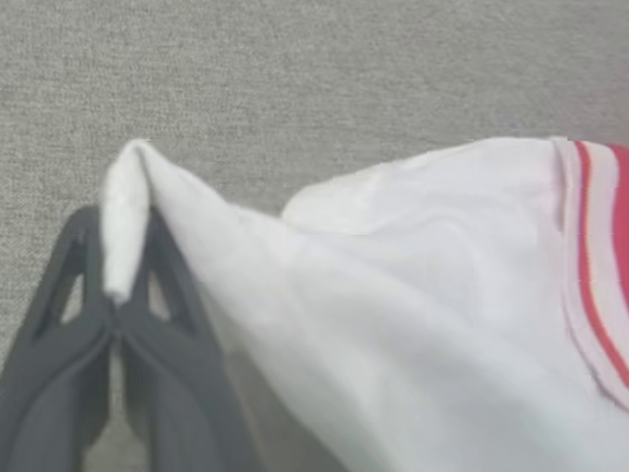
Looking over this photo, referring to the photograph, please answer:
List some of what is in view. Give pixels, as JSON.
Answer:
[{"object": "white sleeve", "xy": [453, 377]}]

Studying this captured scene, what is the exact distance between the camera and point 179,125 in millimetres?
207

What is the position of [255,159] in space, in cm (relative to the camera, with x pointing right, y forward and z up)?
(-1.7, 20.8, 2.2)

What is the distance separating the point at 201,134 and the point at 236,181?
0.063 feet

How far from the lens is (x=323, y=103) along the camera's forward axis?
23.0 centimetres

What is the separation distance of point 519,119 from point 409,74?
0.04 m

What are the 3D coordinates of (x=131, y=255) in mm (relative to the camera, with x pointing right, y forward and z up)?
(-22, 85, -2)

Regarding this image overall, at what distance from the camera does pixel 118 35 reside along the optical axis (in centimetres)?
22.3

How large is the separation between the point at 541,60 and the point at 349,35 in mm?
72

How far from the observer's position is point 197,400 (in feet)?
0.23

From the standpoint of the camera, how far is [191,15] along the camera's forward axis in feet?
0.79

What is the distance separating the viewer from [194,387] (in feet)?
0.24

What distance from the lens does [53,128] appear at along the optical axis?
19.1 centimetres

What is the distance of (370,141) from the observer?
0.743ft
